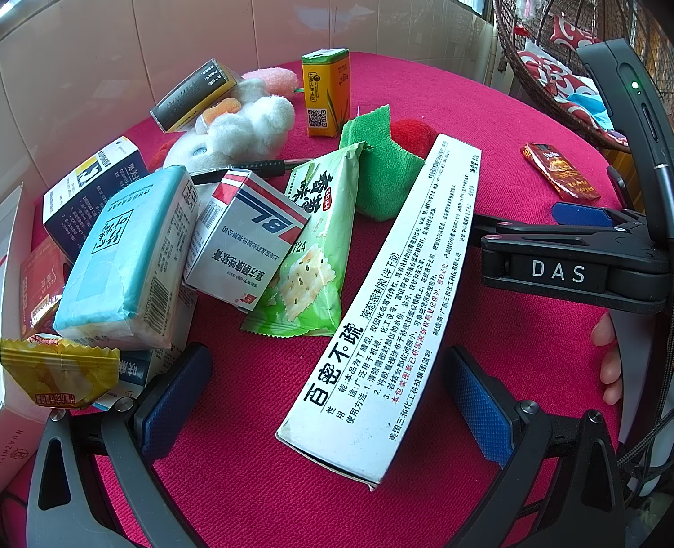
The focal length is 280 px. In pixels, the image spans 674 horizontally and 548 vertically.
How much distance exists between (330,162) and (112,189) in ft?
0.455

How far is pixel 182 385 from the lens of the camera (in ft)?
0.267

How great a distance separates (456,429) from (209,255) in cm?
12.2

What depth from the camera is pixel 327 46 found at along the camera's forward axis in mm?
452

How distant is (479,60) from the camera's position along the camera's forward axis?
1285mm

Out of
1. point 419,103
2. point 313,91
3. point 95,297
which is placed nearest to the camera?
point 95,297

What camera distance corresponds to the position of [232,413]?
0.098 metres

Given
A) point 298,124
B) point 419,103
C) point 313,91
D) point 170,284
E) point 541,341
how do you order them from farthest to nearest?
point 419,103 > point 298,124 > point 313,91 > point 541,341 > point 170,284

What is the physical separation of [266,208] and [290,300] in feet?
0.127

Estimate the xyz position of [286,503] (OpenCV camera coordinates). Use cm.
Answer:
(-1.8, 8.7, 7.8)

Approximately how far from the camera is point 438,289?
0.083 meters

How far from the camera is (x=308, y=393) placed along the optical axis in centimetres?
6.5

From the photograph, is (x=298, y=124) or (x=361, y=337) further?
(x=298, y=124)

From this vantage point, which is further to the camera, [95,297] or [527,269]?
[527,269]

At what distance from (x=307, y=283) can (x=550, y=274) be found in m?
0.095

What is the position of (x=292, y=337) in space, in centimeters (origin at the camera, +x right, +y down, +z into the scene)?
(-1.9, 2.8, 11.9)

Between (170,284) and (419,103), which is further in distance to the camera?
(419,103)

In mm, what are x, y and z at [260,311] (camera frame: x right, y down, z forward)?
(-34, 17, 121)

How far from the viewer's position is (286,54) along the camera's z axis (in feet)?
1.306

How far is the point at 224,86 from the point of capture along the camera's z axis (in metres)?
0.134

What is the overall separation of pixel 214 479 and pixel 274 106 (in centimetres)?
18.8

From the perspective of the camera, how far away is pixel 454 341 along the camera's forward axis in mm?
119

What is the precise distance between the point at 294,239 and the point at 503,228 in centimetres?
9.3
